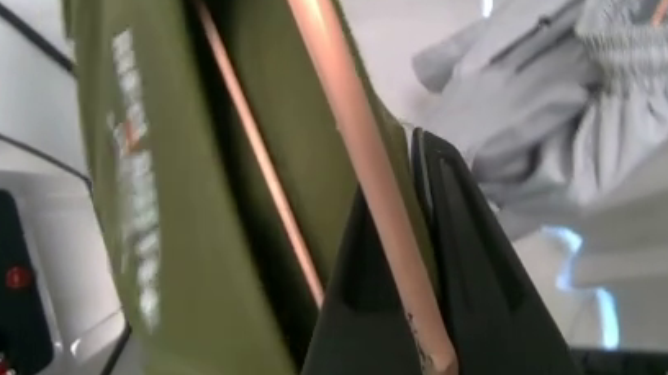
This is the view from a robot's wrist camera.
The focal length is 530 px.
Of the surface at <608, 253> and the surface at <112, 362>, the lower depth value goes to the surface at <112, 362>.
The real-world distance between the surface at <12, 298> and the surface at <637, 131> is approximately 83.8 centimeters.
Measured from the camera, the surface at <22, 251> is 81.2 centimeters away.
